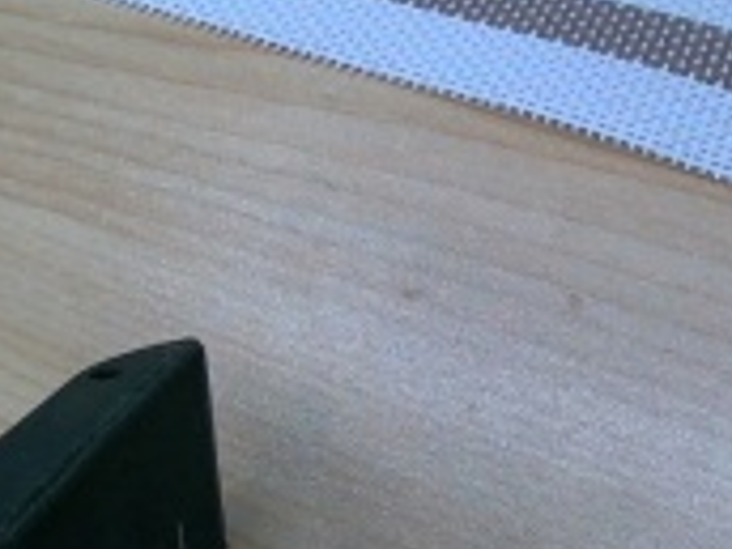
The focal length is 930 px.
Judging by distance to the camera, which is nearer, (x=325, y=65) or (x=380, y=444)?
(x=380, y=444)

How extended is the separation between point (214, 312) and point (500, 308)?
3.6cm

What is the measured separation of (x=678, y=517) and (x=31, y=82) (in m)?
0.108

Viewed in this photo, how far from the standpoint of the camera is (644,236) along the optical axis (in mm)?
117

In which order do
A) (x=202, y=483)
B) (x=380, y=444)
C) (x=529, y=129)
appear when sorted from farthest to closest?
(x=529, y=129)
(x=380, y=444)
(x=202, y=483)

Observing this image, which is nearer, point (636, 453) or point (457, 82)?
point (636, 453)

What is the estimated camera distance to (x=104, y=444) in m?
0.071

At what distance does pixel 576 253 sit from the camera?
0.117 meters

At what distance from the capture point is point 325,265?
12.1 cm

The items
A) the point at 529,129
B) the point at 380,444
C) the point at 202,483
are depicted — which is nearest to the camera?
the point at 202,483

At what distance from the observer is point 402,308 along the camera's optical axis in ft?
0.382

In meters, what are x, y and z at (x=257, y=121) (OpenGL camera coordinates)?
(-0.014, 0.021, -0.135)

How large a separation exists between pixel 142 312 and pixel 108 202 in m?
0.018

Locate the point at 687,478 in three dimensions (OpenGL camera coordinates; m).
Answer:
(0.036, -0.023, -0.100)

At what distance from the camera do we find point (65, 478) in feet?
0.218

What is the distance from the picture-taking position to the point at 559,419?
0.106 metres

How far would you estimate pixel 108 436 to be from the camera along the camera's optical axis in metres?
0.072

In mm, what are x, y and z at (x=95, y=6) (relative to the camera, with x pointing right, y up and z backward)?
(-40, 40, -151)

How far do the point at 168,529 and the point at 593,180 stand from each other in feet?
0.237

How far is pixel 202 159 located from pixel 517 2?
0.052 meters

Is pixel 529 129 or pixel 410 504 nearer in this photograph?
pixel 410 504

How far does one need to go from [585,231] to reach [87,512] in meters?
0.073

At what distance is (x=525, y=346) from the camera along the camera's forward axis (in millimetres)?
111
